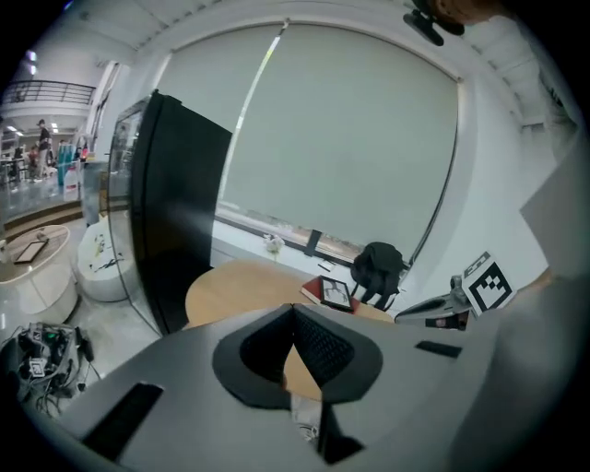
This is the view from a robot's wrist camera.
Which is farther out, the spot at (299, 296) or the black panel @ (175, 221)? the spot at (299, 296)
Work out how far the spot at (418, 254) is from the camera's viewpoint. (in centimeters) approximately 95.3 cm
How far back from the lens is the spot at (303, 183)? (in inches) approximately 37.1 in
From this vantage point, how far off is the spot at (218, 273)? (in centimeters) approximately 55.7 cm
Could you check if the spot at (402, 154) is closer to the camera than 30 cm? nope
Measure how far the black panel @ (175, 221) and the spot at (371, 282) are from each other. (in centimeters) approximately 112.9 cm
